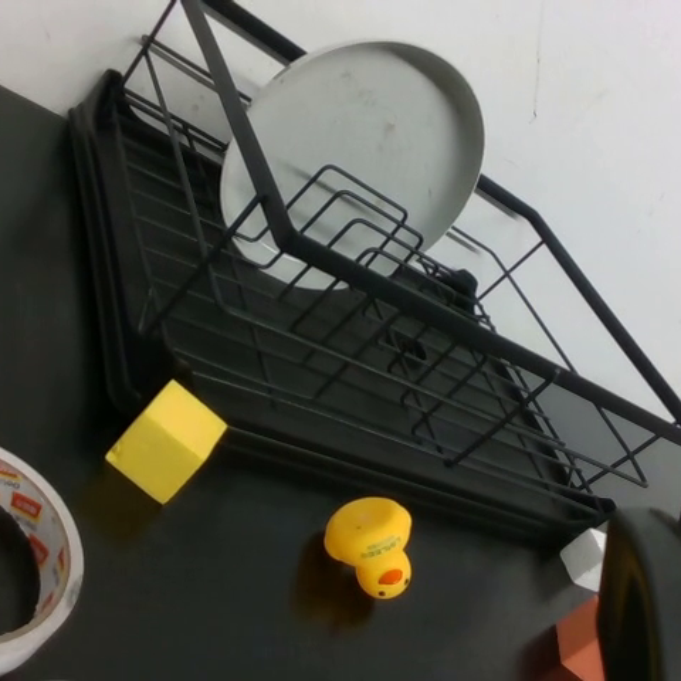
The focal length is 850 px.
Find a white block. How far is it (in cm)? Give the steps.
Pixel: (585, 554)
Endpoints: (578, 584), (585, 532)
Size in pixels = √((585 - 578)² + (584 - 532)²) = 52 px
Physical size ≈ 3.8 cm
Depth = focal length · physical size / size in pixels = 850 · 3.8 / 52 = 62.1 cm
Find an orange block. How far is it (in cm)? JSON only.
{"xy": [578, 637], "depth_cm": 54.7}
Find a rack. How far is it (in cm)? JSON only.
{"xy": [405, 414], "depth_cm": 60.0}
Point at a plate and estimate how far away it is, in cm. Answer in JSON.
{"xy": [382, 114], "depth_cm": 58.9}
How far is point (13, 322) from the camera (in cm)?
43.1
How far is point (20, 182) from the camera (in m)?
0.52
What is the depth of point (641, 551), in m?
0.10
